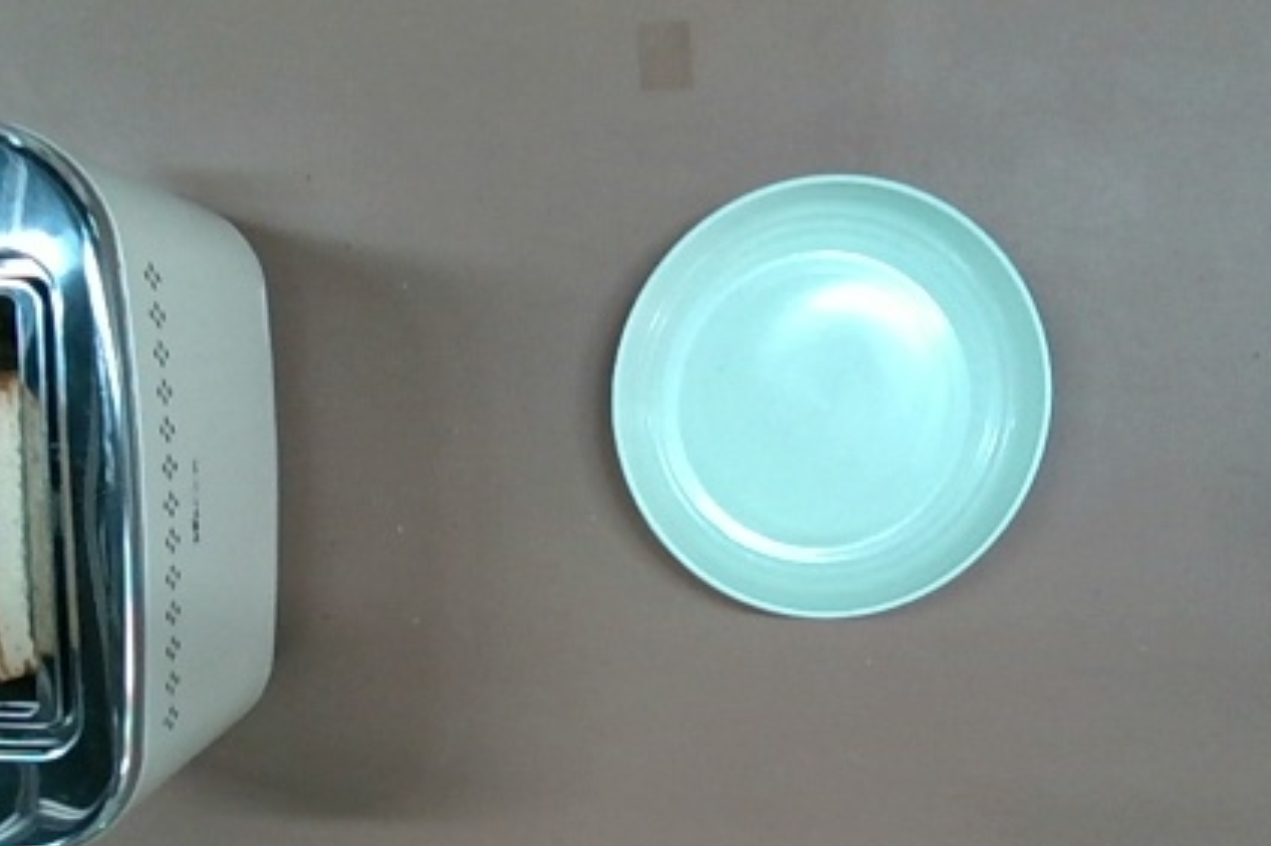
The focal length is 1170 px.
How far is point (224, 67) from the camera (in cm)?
53.1
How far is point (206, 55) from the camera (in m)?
0.530
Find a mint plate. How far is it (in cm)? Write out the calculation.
Location: (832, 395)
Opposite edges: (832, 176), (832, 618)
Size in pixels = 618 - 176 = 442 px
Real size ~ 20.0 cm
Distance from the camera = focal length * real size / size in pixels = 1170 * 20.0 / 442 = 52.9 cm
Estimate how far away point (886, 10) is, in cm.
52.5
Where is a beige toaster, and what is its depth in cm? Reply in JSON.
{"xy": [179, 504], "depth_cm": 42.1}
